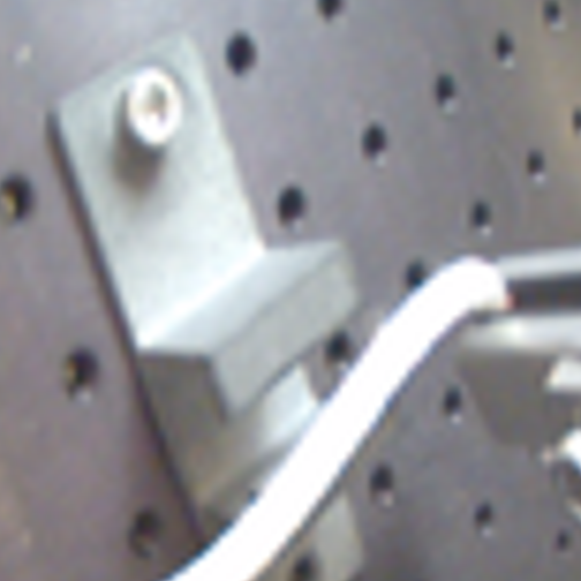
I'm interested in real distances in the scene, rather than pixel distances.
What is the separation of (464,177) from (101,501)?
101 mm

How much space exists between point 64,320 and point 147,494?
0.03 meters

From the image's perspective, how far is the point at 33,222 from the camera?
0.414 ft

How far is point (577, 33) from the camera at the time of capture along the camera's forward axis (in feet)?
0.70

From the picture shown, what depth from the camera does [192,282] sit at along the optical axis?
139 millimetres

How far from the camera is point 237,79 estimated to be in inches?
5.87

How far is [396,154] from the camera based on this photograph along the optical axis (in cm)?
17.1

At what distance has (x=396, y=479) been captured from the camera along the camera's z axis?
0.556ft

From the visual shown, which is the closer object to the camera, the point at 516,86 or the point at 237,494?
the point at 237,494

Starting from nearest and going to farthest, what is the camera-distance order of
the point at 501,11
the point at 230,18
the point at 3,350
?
the point at 3,350 < the point at 230,18 < the point at 501,11

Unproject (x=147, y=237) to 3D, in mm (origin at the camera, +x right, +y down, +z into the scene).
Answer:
(-24, -7, 134)

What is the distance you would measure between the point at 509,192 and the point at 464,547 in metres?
0.07

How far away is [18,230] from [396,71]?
8.7cm

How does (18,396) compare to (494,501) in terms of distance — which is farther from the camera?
(494,501)

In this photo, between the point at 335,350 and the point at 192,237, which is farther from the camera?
the point at 335,350

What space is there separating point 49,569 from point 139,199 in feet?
0.16

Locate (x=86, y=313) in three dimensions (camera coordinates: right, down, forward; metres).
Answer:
(-0.034, 0.003, 0.131)

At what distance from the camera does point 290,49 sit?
0.16m

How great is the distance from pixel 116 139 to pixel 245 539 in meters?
0.05

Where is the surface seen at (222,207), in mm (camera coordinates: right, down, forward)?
(-12, -11, 143)

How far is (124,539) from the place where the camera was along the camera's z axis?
0.13m

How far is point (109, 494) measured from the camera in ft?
0.43

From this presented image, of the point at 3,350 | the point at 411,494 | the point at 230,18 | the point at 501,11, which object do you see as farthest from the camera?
the point at 501,11
